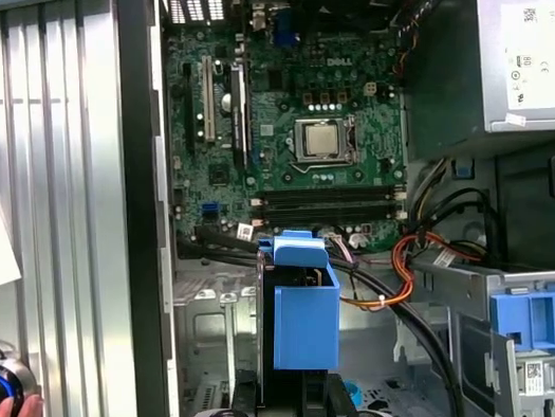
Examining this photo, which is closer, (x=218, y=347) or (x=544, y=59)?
(x=544, y=59)

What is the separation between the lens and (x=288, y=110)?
1.449 feet

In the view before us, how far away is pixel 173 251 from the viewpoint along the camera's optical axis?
0.42 m

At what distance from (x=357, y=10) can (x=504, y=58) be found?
0.12m

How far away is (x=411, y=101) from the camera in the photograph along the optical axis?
446 millimetres

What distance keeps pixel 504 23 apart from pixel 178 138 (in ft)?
0.99

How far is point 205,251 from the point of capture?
37.8cm

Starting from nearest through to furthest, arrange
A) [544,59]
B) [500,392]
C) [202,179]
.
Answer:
[500,392], [544,59], [202,179]

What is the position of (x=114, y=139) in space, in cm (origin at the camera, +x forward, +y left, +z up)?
(44.4, 17.4, 7.4)

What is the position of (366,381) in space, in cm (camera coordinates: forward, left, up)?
(45.0, -9.7, -18.9)

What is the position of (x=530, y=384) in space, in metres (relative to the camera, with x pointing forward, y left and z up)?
(0.299, -0.182, -0.127)

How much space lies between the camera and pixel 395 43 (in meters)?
0.45

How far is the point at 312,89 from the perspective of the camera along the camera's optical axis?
44.5cm

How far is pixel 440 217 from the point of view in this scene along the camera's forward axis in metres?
0.46

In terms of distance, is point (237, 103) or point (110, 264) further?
point (110, 264)

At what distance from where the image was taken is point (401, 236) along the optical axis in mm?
442

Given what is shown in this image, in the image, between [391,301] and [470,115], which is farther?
[391,301]

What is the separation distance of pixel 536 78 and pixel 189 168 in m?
0.31

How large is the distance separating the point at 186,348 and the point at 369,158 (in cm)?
28.0

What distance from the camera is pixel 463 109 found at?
0.34 m

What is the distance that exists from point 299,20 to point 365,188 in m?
0.17

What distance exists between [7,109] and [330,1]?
1.147 ft

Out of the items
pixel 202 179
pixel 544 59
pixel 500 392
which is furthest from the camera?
pixel 202 179
